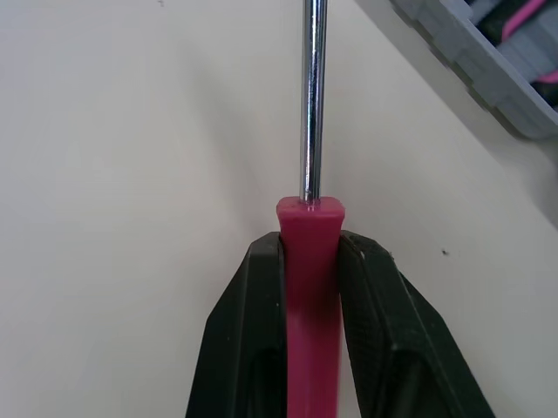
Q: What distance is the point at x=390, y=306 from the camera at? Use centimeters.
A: Depth: 6.4cm.
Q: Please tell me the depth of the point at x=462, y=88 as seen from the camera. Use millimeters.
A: The camera is 143mm from the point at x=462, y=88.
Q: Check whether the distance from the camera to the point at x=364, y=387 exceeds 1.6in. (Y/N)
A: Y
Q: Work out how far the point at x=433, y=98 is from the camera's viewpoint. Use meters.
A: Somewhere near 0.141m.
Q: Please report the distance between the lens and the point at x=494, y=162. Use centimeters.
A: Looks like 13.8cm.
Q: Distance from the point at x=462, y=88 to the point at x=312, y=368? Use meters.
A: Around 0.126m.
